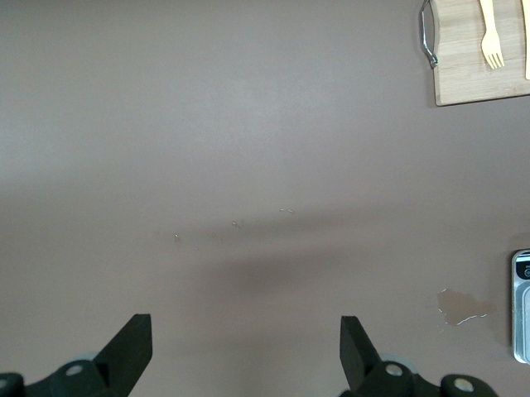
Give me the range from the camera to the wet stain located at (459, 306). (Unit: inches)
22.1 in.
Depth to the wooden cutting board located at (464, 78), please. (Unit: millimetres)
502 mm.
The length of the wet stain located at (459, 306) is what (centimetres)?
8.8 cm.
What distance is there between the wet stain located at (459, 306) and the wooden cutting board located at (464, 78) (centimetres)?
38.4 cm.
